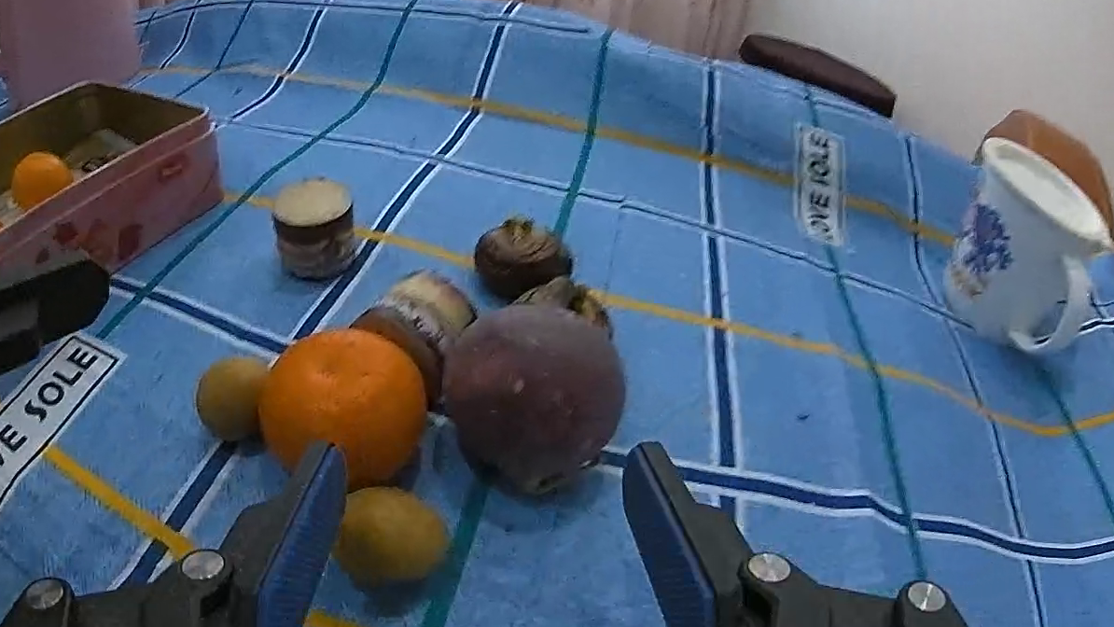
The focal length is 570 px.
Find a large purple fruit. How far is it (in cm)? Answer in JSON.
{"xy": [534, 379], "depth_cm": 13.9}
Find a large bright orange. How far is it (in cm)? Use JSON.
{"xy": [342, 387], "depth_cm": 14.3}
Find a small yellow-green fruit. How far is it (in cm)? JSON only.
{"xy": [394, 539], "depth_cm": 12.6}
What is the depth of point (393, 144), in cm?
32.2
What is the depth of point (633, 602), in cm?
13.2
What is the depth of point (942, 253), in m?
0.29
